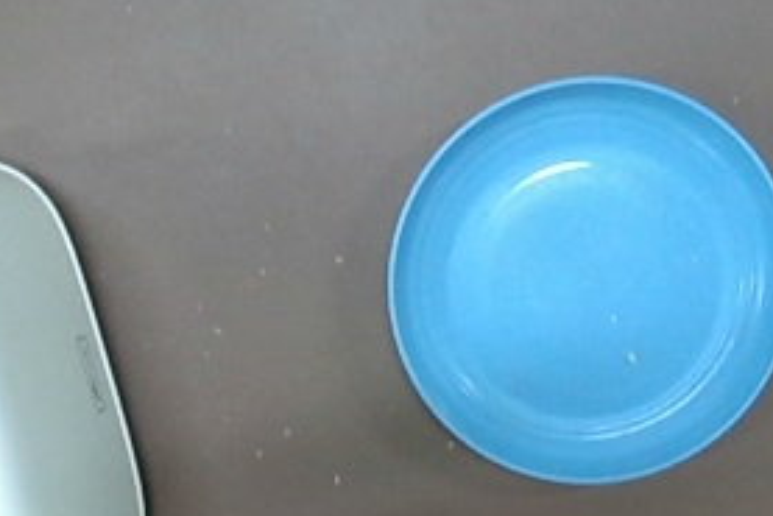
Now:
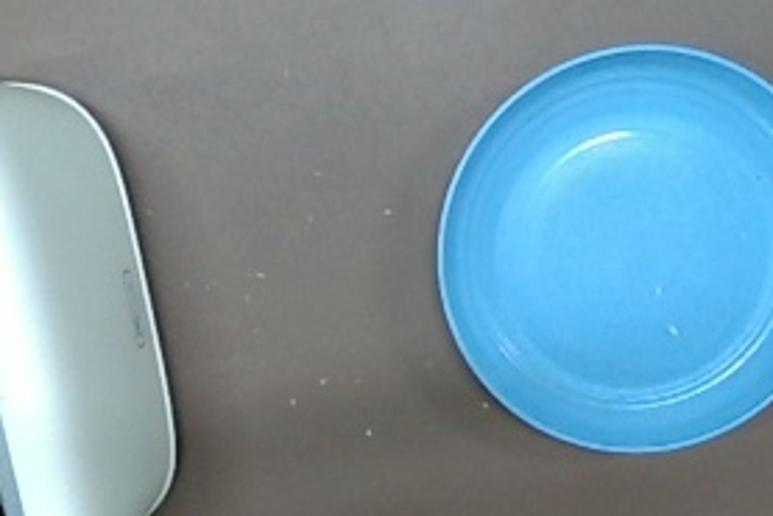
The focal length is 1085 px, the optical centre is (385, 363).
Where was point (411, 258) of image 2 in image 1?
[365, 303]
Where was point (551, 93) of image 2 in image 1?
[489, 132]
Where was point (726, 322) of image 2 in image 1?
[684, 345]
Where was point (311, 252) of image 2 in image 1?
[265, 304]
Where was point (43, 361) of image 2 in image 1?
out of view
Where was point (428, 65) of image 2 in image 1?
[367, 112]
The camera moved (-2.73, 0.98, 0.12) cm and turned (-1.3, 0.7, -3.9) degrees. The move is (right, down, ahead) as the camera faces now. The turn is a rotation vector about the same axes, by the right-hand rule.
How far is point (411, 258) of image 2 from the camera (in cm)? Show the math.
In image 1: (365, 303)
Lens distortion: small
Without the rotation = (365, 303) rotated by (1.3, -0.7, 3.9) degrees = (357, 277)
Shift in x = 357 - 411 = -54 px
Pixels from centre = 357 - 385 = -28 px
Depth = (focal length · move right - pixels from centre · move ahead) / shift = (1085 · (-2.73) - (-28) · 0.12) / (-54) = (-2962.05 - (-3.36)) / (-54) = -2958.69 / (-54) = 54.8 cm
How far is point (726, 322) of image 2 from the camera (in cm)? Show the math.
In image 1: (684, 345)
Lens distortion: small
Without the rotation = (684, 345) rotated by (1.3, -0.7, 3.9) degrees = (671, 340)
Shift in x = 671 - 726 = -55 px
Pixels from centre = 671 - 385 = 286 px
Depth = (focal length · move right - pixels from centre · move ahead) / shift = (1085 · (-2.73) - 286 · 0.12) / (-55) = (-2962.05 - 34.32) / (-55) = -2996.37 / (-55) = 54.5 cm
